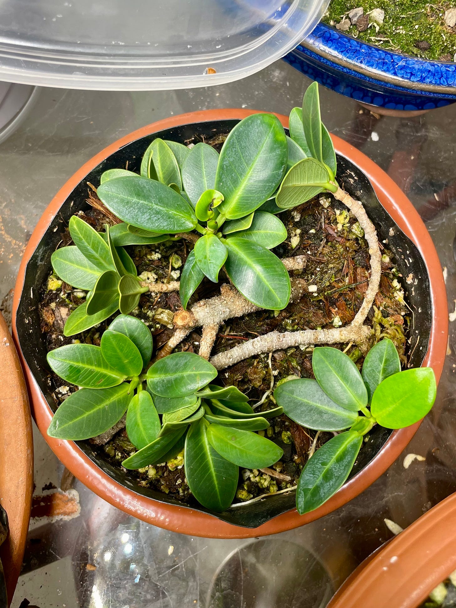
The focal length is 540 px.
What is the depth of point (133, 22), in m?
0.285
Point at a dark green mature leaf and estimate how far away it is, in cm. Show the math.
Location: (250, 164)
Endpoints: (231, 218), (269, 115)
Apparent size = √((269 - 231)² + (218 - 115)²) = 110 px
Physical size ≈ 4.8 cm
Distance = focal length × physical size / apparent size = 540 × 4.8 / 110 = 23.6 cm
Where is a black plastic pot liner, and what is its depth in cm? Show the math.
Location: (132, 157)
Endpoints: (23, 293), (430, 312)
Apparent size = √((430 - 23)² + (312 - 293)²) = 407 px
Physical size ≈ 21.6 cm
Distance = focal length × physical size / apparent size = 540 × 21.6 / 407 = 28.7 cm
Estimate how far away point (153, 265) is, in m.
0.293
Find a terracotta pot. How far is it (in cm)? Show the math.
Location: (174, 511)
Endpoints: (34, 416), (430, 243)
Apparent size = √((430 - 34)² + (416 - 243)²) = 432 px
Physical size ≈ 22.9 cm
Distance = focal length × physical size / apparent size = 540 × 22.9 / 432 = 28.6 cm
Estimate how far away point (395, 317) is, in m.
0.292
